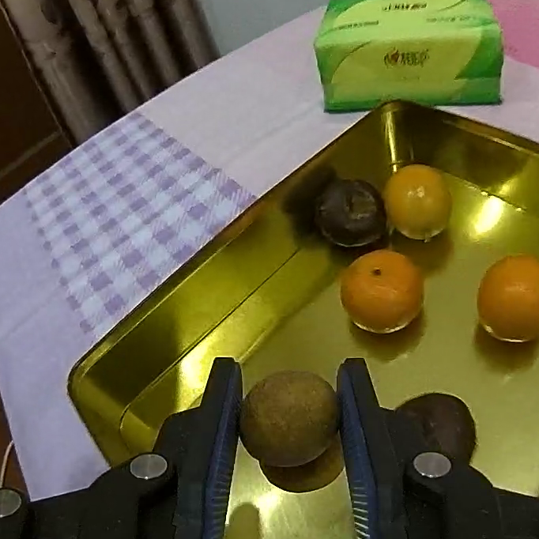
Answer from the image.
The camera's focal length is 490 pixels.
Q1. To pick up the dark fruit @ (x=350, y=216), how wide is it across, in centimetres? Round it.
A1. 4 cm.

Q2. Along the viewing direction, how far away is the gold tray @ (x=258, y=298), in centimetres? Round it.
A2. 26 cm.

